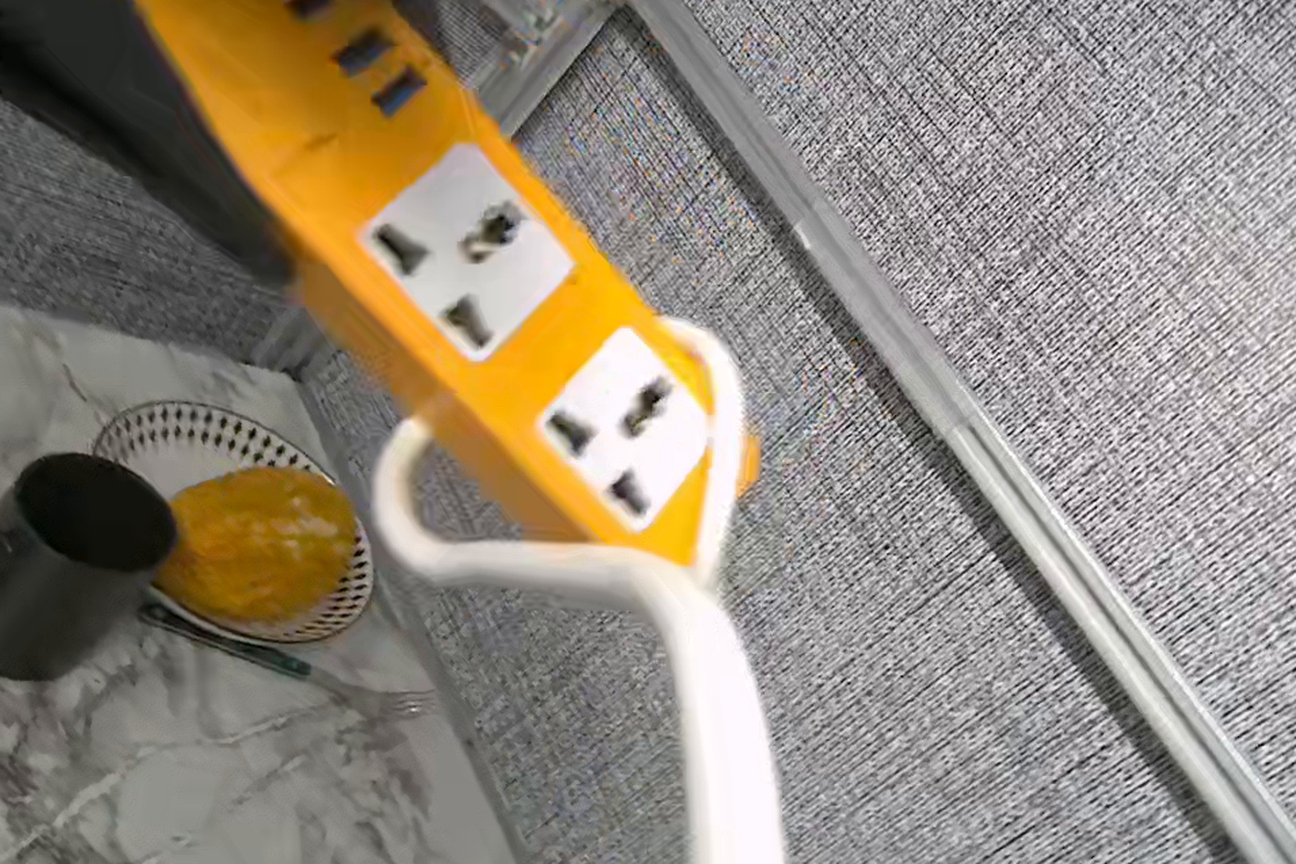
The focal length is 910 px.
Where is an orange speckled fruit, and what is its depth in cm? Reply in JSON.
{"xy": [262, 525], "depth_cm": 62.6}
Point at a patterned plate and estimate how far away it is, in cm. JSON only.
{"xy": [180, 440], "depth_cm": 69.2}
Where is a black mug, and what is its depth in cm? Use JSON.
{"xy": [45, 575], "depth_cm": 47.5}
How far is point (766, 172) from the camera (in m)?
0.680
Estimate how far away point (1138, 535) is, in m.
0.572
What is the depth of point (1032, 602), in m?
0.612
